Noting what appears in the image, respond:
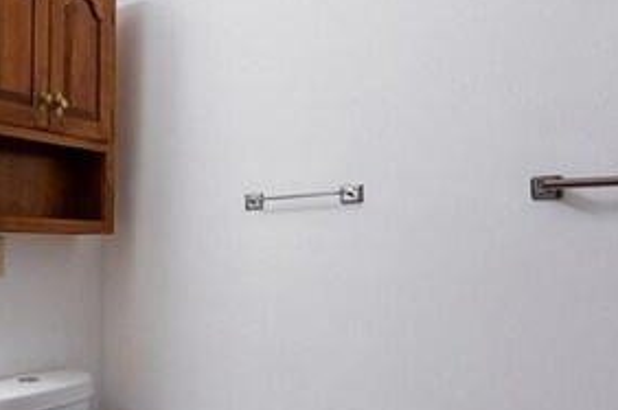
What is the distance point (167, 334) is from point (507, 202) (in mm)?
1006

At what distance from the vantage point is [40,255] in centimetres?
169

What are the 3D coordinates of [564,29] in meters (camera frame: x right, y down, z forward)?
(0.50, -0.36, 1.44)

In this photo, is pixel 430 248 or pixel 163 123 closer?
pixel 430 248

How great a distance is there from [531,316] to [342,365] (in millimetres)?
444

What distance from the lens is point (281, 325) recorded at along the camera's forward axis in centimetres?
166

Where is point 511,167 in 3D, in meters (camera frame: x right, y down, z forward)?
(0.42, -0.07, 1.46)

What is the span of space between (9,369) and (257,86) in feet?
3.51

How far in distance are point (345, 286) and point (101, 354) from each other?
0.89 metres

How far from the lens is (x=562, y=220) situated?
1415 mm

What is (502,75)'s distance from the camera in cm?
148

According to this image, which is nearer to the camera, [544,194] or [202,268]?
[544,194]

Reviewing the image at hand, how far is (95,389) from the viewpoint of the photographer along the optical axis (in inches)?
73.8

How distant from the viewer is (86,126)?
5.46 feet

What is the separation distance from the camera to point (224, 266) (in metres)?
1.75

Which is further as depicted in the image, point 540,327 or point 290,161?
point 290,161

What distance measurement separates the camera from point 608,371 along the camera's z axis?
136cm

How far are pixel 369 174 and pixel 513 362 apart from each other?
1.76 ft

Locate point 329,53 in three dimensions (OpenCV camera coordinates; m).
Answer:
(0.04, -0.39, 1.65)

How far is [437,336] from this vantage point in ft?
4.90

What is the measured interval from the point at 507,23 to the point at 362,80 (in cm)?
33
